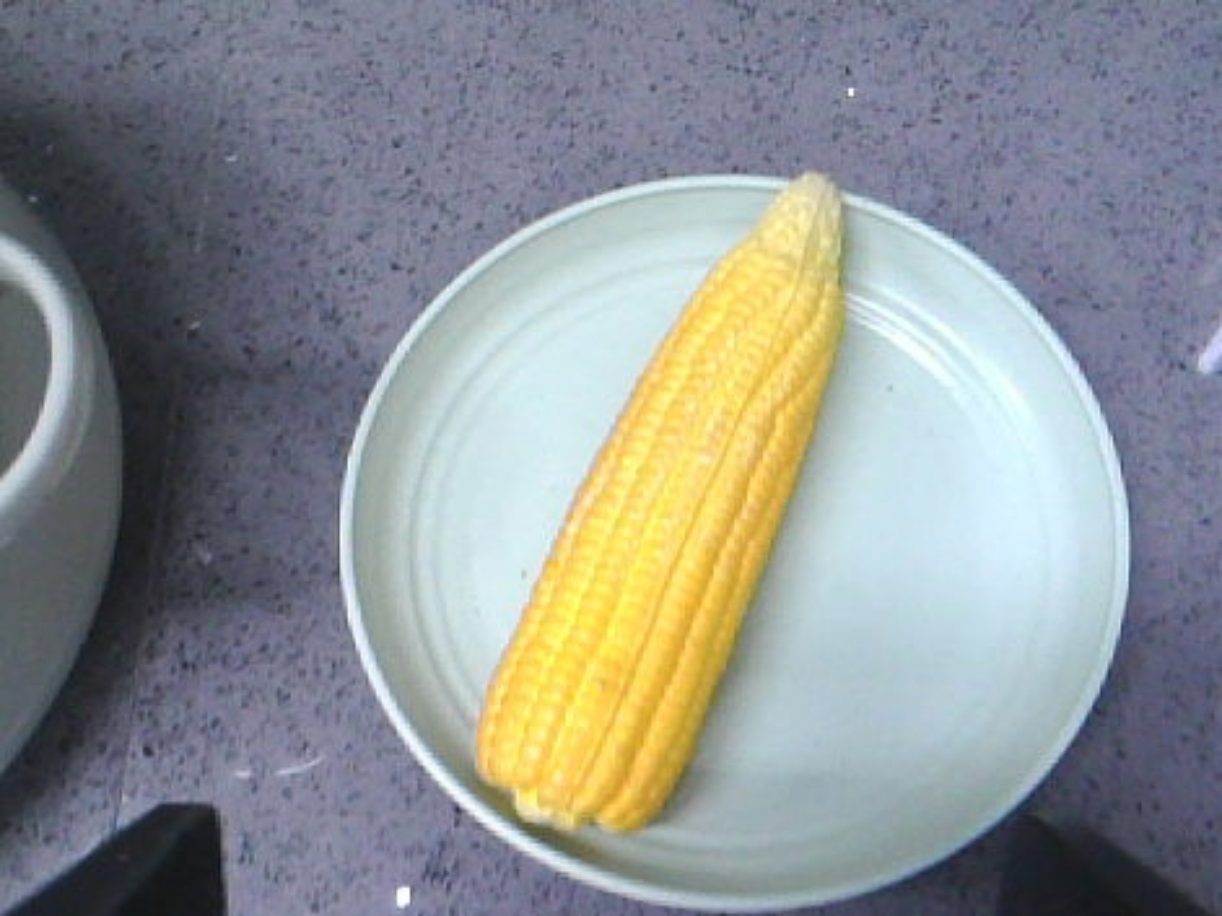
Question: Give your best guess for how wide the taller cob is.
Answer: 4.5 cm

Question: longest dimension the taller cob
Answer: 18.0 cm

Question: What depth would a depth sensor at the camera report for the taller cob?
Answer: 28.7 cm

